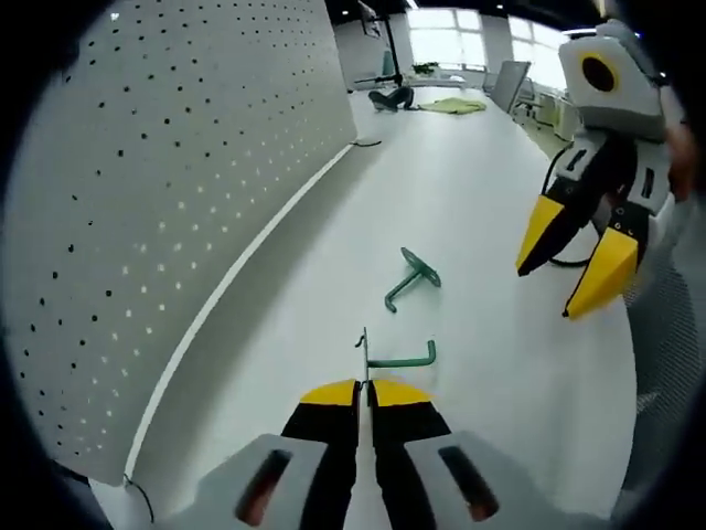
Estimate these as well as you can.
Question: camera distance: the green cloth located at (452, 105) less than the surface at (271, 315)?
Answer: no

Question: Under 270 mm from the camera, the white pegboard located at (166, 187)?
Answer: yes

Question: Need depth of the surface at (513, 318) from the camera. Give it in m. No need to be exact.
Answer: 0.15 m

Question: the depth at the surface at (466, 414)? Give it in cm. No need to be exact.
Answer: 11 cm

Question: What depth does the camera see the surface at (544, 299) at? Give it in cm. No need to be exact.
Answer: 15 cm

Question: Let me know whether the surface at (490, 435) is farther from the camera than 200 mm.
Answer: no

